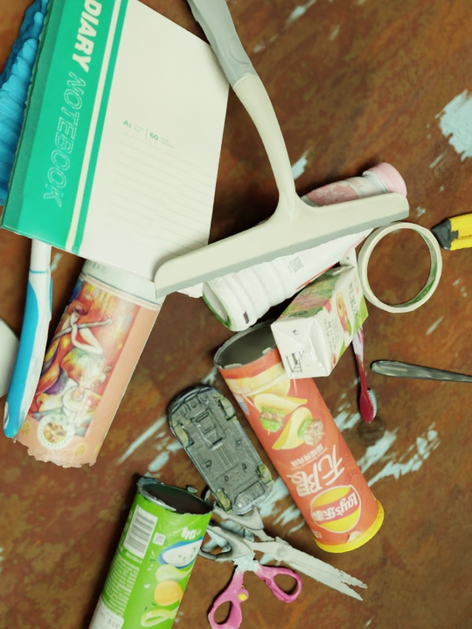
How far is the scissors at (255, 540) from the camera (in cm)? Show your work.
Edges: (211, 541), (363, 583)
Physical span across the view ~ 14.4 cm
Apparent span = sqrt((363 - 211)**2 + (583 - 541)**2) = 158 px
Focal length ~ 800 px
Depth = focal length * physical span / apparent span = 800 * 14.4 / 158 = 72.9 cm
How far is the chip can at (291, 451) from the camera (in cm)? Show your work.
Edges: (239, 333), (360, 547)
Physical span across the view ~ 22.1 cm
Apparent span = sqrt((360 - 239)**2 + (547 - 333)**2) = 246 px
Depth = focal length * physical span / apparent span = 800 * 22.1 / 246 = 71.9 cm
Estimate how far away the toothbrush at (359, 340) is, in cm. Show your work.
Edges: (348, 252), (370, 423)
Physical span across the view ~ 16.2 cm
Apparent span = sqrt((370 - 348)**2 + (423 - 252)**2) = 172 px
Depth = focal length * physical span / apparent span = 800 * 16.2 / 172 = 75.3 cm
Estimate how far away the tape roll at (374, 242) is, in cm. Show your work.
Edges: (399, 221), (399, 313)
Physical span across the view ~ 8.7 cm
Apparent span = 313 - 221 = 92 px
Depth = focal length * physical span / apparent span = 800 * 8.7 / 92 = 75.7 cm
